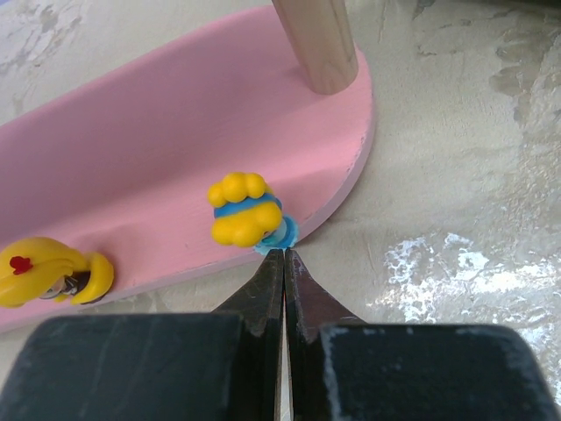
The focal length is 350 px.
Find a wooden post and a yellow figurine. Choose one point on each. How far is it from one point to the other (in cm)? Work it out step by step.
Wooden post: pixel (316, 24), depth: about 14.8 cm
Yellow figurine: pixel (39, 267), depth: about 16.2 cm
Difference in the image plane: about 16.9 cm
Depth difference = 16.2 - 14.8 = 1.4 cm
Total distance = sqrt(difference in the image plane^2 + depth difference^2) = sqrt(16.9^2 + 1.4^2) = 17.0 cm
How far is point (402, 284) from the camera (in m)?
0.176
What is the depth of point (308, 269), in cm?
19.5
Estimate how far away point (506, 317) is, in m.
0.157
